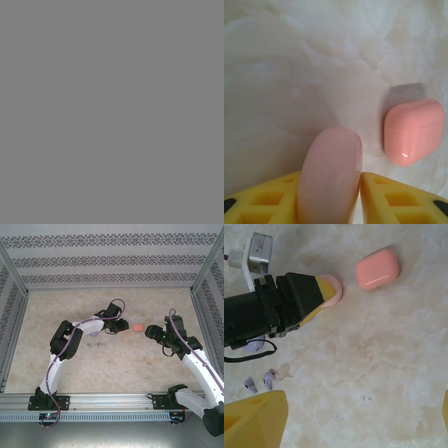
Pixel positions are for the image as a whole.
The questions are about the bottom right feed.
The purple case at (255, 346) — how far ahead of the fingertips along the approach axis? It's 256 mm.
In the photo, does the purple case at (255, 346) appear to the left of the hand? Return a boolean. True
